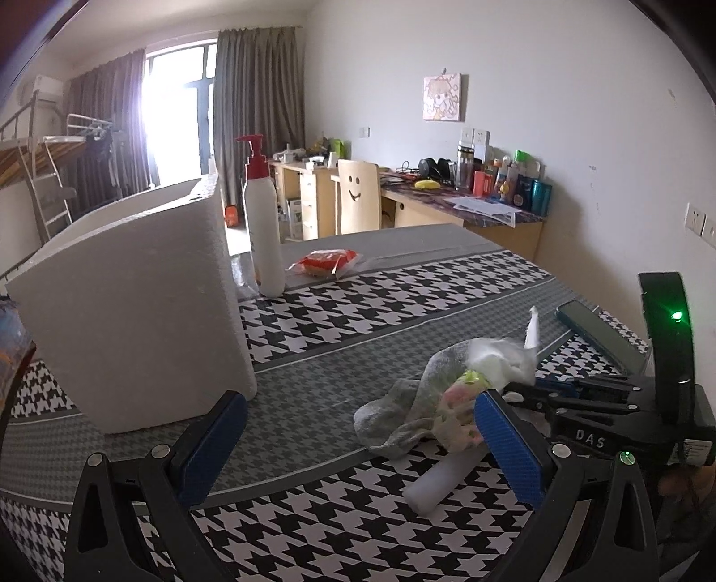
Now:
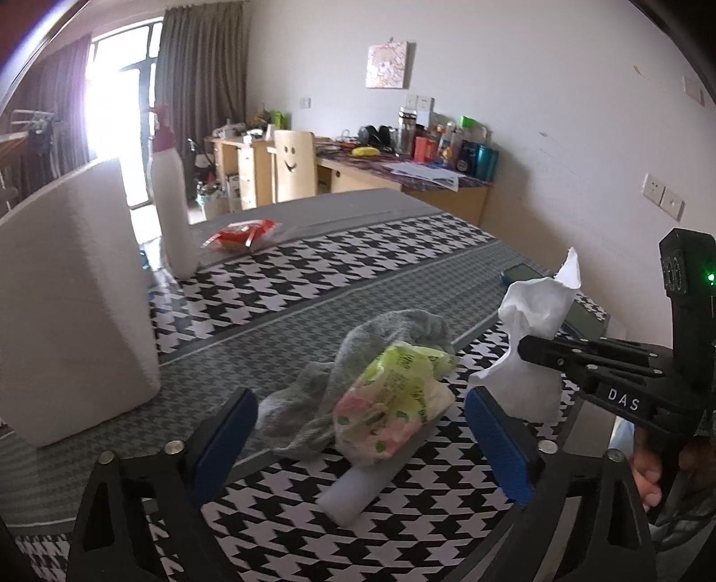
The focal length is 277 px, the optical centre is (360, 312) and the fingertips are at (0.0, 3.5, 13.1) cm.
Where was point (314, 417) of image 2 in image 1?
[404, 422]
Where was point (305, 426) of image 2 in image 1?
[396, 429]
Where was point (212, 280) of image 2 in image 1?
[301, 301]
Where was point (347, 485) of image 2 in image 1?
[427, 481]
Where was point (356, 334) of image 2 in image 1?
[439, 358]
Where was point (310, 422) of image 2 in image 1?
[401, 426]
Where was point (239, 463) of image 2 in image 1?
[333, 460]
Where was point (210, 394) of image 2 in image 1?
[306, 401]
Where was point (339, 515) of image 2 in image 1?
[419, 506]
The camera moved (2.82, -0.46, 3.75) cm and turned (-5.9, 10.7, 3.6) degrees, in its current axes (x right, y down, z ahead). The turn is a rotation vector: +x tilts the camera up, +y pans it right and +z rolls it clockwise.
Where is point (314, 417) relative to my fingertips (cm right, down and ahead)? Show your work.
Same point in image 1: (404, 422)
Lens distortion: too large to triangulate
Estimated depth ≈ 15.8 cm
Right of the camera ≈ -2.8 cm
Down from the camera ≈ 6.3 cm
From the fingertips = (right, down, depth) - fingertips = (-2.8, 6.3, 15.8) - (0.0, 3.5, 13.1) = (-2.8, 2.8, 2.7) cm
Would the fingertips close on that exact spot? no
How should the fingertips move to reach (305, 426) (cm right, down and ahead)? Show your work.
Same point in image 1: (396, 429)
Lens distortion: too large to triangulate
Estimated depth ≈ 15.0 cm
Right of the camera ≈ -3.2 cm
Down from the camera ≈ 6.7 cm
From the fingertips = (right, down, depth) - fingertips = (-3.2, 6.7, 15.0) - (0.0, 3.5, 13.1) = (-3.2, 3.2, 1.9) cm
Would the fingertips close on that exact spot? no
